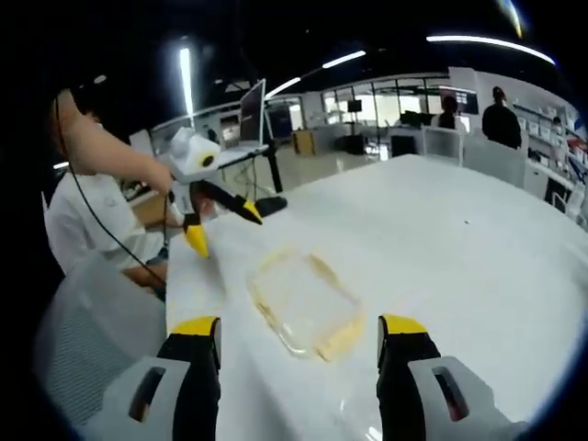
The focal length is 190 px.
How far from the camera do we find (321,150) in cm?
429.9

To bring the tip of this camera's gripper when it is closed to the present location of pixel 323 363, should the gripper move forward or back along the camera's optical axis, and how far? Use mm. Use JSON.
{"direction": "forward", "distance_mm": 40}

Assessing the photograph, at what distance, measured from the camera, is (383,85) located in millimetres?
3556

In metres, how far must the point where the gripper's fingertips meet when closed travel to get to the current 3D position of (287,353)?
0.107

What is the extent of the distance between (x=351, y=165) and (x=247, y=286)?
3443 mm

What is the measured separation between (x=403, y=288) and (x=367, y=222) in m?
0.187

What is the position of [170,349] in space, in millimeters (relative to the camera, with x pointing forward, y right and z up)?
(61, -58, -56)

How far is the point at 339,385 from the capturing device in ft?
0.464

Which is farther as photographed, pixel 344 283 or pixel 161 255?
pixel 161 255

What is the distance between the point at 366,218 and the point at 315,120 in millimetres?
5142

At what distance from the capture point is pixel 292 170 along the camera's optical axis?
3.568 meters

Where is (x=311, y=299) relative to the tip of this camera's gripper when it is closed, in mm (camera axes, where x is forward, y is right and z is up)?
(120, 9, -44)

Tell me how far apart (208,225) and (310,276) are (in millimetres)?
356

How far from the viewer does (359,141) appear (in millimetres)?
4016

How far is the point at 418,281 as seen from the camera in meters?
0.233

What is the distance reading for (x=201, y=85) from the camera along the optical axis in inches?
128.39

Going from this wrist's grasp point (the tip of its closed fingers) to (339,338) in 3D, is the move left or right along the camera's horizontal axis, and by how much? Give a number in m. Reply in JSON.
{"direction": "right", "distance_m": 0.037}

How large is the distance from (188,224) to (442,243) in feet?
1.388

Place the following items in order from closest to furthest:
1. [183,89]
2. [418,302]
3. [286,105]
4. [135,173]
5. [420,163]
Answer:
[418,302], [135,173], [420,163], [183,89], [286,105]

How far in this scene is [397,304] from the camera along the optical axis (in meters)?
0.212

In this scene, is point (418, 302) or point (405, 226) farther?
point (405, 226)

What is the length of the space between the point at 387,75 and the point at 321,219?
17.028 ft

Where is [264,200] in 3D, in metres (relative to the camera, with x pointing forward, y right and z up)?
(0.519, -0.089, 0.069)

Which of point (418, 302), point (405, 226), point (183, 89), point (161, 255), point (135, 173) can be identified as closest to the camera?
point (418, 302)

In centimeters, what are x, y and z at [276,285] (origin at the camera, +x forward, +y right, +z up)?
(28.2, -3.1, -8.9)

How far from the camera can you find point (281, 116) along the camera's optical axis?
476.1cm

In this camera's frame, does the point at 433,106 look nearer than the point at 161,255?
No
